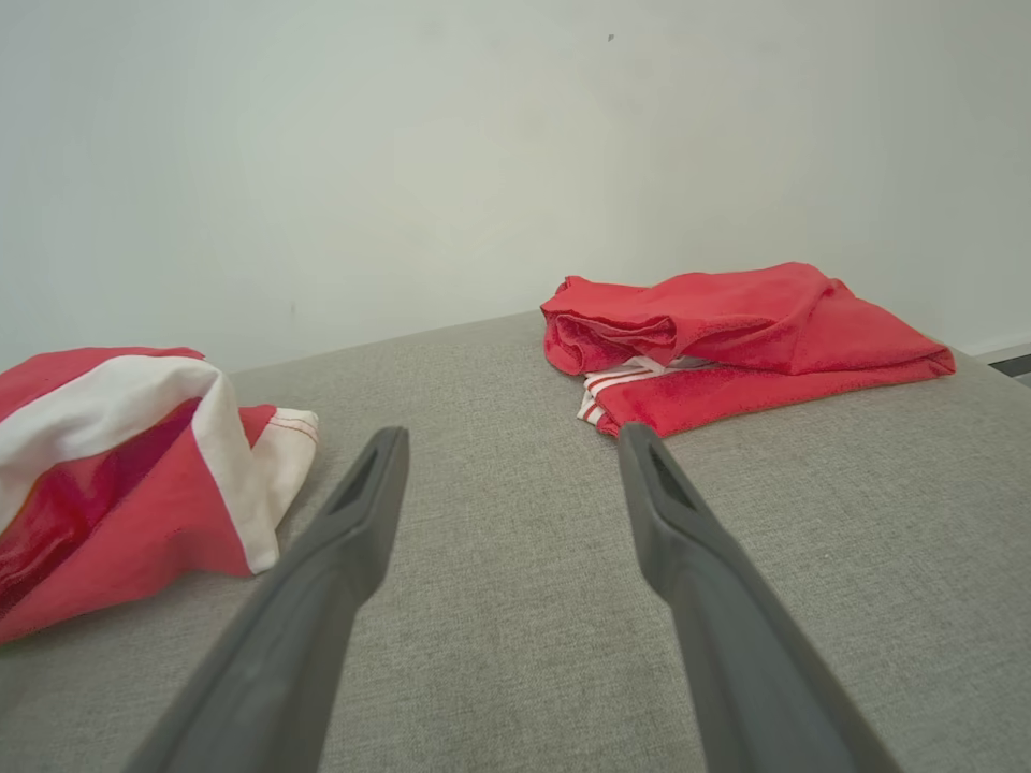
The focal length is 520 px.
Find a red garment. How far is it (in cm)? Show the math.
Location: (796, 345)
Edges: (549, 360), (924, 336)
Apparent span = √((924 − 549)² + (360 − 336)²) = 376 px
True span ≈ 21.6 cm
Distance = focal length × true span ÷ apparent span = 520 × 21.6 ÷ 376 = 29.9 cm
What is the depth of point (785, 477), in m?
0.235
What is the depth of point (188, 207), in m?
0.502
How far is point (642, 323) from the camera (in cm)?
27.1
